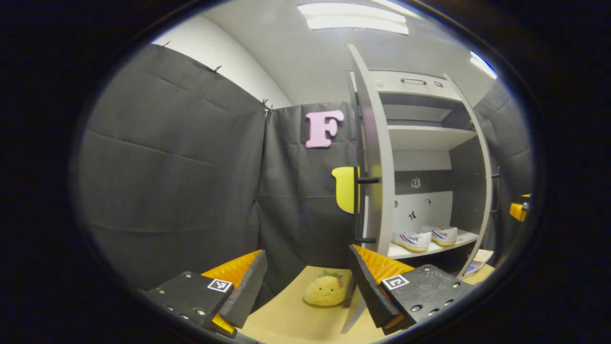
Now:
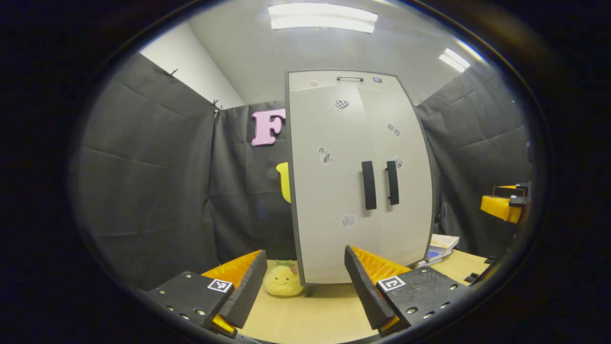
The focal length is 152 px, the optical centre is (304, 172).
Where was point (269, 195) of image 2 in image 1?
[323, 201]
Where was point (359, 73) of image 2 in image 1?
[419, 75]
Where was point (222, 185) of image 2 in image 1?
[272, 186]
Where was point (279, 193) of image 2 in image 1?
[333, 199]
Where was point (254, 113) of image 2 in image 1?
[307, 114]
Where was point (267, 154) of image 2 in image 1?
[322, 157]
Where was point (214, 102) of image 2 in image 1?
[263, 101]
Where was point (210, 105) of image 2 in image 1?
[260, 104]
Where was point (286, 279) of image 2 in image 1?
[330, 290]
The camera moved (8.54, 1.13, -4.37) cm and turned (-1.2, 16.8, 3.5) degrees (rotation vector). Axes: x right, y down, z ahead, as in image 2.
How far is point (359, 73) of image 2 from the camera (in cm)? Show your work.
In image 1: (419, 75)
Lens distortion: too large to triangulate
Estimated depth ≈ 55.2 cm
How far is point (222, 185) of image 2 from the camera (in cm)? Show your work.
In image 1: (272, 186)
Lens distortion: too large to triangulate
Estimated depth ≈ 101.8 cm
